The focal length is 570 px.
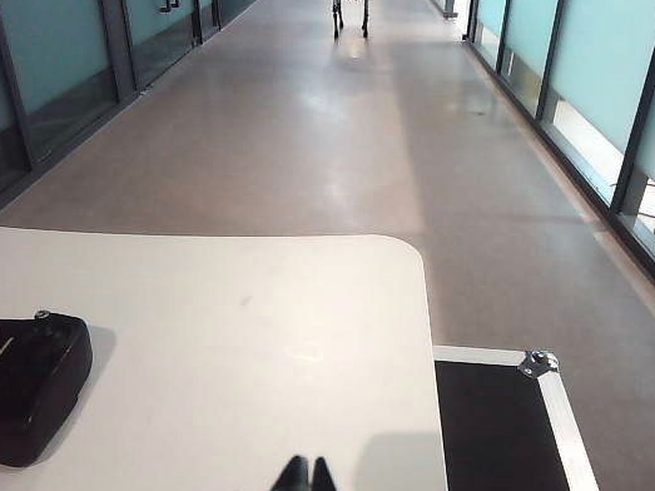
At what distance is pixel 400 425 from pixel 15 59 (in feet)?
8.230

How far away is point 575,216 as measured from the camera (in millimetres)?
2287

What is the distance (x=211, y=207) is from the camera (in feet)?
7.545

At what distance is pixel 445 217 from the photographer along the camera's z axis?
225.8cm

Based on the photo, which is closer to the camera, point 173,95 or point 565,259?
point 565,259

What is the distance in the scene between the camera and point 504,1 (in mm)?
4062

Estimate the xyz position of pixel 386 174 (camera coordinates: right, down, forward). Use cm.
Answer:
(27.3, -32.8, 262.2)

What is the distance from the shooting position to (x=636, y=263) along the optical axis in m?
1.955

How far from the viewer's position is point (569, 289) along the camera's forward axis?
1.814m

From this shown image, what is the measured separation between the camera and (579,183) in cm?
252.2

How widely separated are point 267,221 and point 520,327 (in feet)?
3.372

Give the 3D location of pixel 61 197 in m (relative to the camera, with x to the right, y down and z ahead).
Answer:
(-1.049, -0.191, 2.334)

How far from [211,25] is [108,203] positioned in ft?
10.940

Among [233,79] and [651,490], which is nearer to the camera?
[651,490]

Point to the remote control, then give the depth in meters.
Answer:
[13, 383], 0.360 meters

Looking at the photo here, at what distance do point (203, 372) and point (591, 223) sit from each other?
2.134 m

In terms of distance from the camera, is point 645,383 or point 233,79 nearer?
point 645,383

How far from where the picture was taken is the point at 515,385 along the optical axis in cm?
63.4
